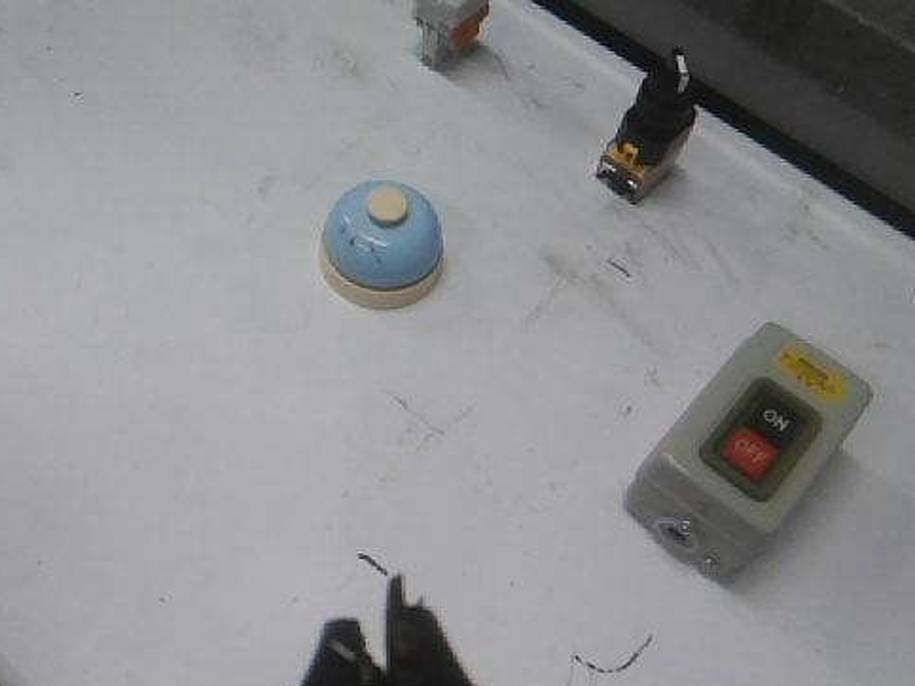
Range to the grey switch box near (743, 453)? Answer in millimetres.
375 mm.

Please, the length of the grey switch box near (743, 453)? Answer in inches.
4 in.

